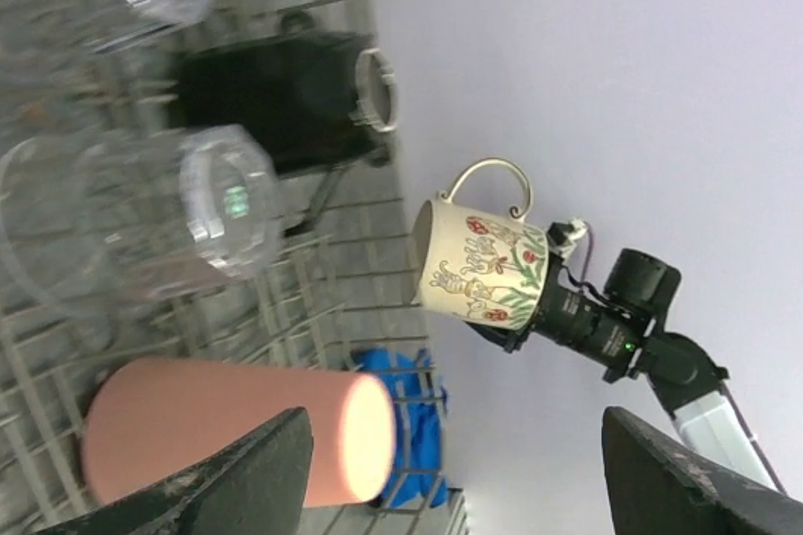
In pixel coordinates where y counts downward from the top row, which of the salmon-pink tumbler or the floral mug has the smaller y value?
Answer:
the floral mug
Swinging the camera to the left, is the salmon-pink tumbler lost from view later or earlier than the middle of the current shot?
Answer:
later
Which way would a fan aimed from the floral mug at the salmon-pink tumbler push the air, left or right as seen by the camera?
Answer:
left
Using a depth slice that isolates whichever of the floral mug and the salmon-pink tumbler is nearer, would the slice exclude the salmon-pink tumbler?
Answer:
no
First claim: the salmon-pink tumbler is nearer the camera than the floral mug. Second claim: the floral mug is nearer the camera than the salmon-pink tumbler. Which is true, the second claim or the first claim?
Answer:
the first claim
